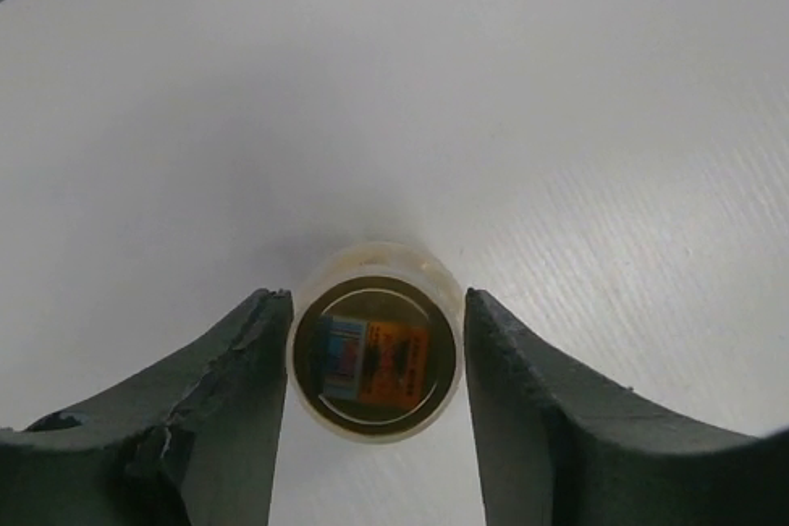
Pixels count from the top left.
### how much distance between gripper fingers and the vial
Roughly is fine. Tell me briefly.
approx 13 mm

